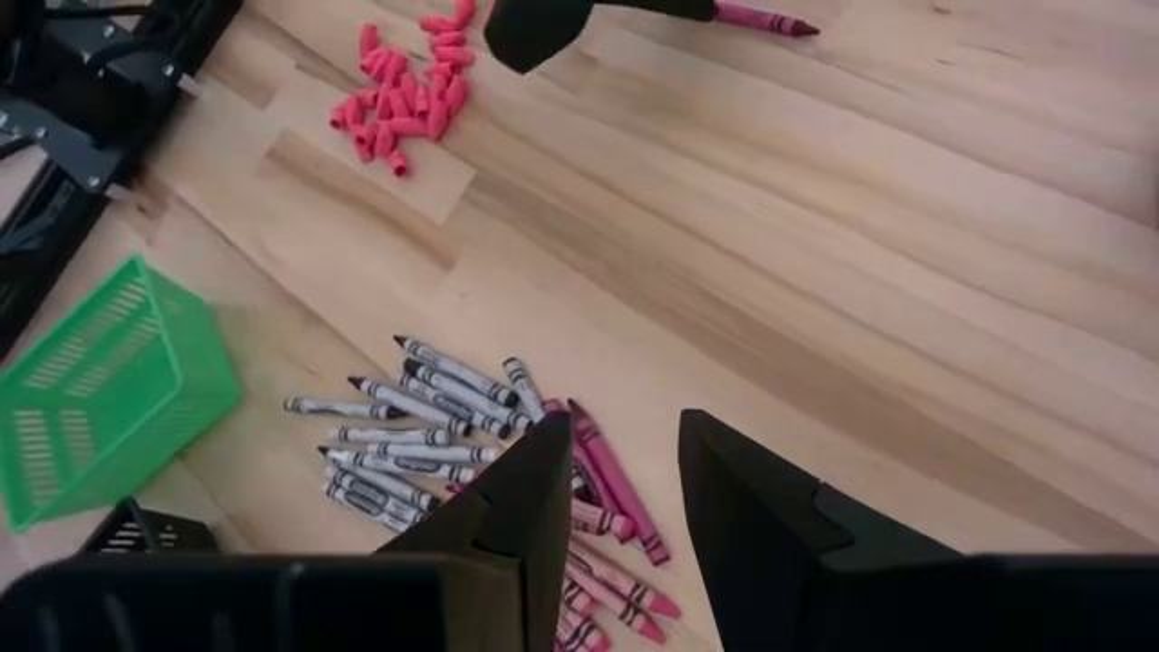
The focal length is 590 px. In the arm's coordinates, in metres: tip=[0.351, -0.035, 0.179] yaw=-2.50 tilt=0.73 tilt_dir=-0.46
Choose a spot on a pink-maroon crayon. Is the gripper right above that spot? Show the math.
Pink-maroon crayon: at (589, 437)
Where the gripper would land: (746, 469)
Offset right in the image ≈ -0.075 m
Offset up in the image ≈ 0.018 m
Image right, in the arm's axes = (cos(yaw), sin(yaw)) = (cos(-2.50), sin(-2.50)) = (-0.801, -0.598)
Image up, in the arm's axes = (-sin(yaw), cos(yaw)) = (0.598, -0.801)
Move = offset right × image right + offset up × image up = -0.075 × (-0.801, -0.598) + 0.018 × (0.598, -0.801) = (0.071, 0.030) m
Goal = tip + move = (0.351, -0.035) + (0.071, 0.030) = (0.422, -0.005) m
Length of the move = √(0.071² + 0.030²) = 0.077 m
Lined up (within 0.02 m)? 0.077 ≥ 0.02, so no
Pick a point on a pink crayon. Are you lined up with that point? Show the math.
Pink crayon: at (629, 614)
Where the gripper would land: (746, 469)
Offset right in the image ≈ -0.057 m
Offset up in the image ≈ -0.065 m
Image right, in the arm's axes = (cos(yaw), sin(yaw)) = (cos(-2.50), sin(-2.50)) = (-0.801, -0.598)
Image up, in the arm's axes = (-sin(yaw), cos(yaw)) = (0.598, -0.801)
Move = offset right × image right + offset up × image up = -0.057 × (-0.801, -0.598) + (-0.065) × (0.598, -0.801) = (0.007, 0.086) m
Goal = tip + move = (0.351, -0.035) + (0.007, 0.086) = (0.358, 0.051) m
Length of the move = √(0.007² + 0.086²) = 0.086 m
Lined up (within 0.02 m)? 0.086 ≥ 0.02, so no
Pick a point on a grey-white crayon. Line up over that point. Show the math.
Grey-white crayon: at (417, 350)
Where the gripper would land: (746, 469)
Offset right in the image ≈ -0.182 m
Offset up in the image ≈ 0.071 m
Image right, in the arm's axes = (cos(yaw), sin(yaw)) = (cos(-2.50), sin(-2.50)) = (-0.801, -0.598)
Image up, in the arm's axes = (-sin(yaw), cos(yaw)) = (0.598, -0.801)
Move = offset right × image right + offset up × image up = -0.182 × (-0.801, -0.598) + 0.071 × (0.598, -0.801) = (0.188, 0.052) m
Goal = tip + move = (0.351, -0.035) + (0.188, 0.052) = (0.539, 0.017) m
Length of the move = √(0.188² + 0.052²) = 0.195 m
Already lined up (within 0.02 m)? 0.195 ≥ 0.02, so no
